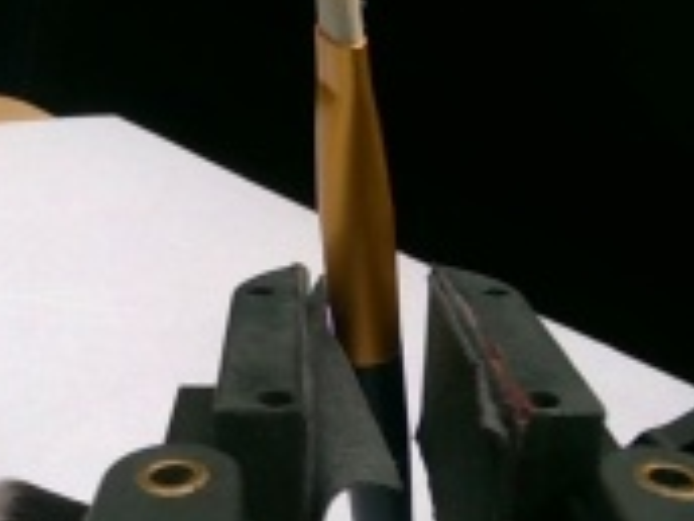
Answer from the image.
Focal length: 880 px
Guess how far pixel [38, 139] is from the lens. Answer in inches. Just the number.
21.1
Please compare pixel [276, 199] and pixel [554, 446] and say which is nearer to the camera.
pixel [554, 446]
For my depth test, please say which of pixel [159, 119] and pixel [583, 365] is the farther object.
pixel [159, 119]
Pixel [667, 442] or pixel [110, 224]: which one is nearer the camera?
pixel [667, 442]
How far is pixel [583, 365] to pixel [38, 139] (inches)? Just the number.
13.8
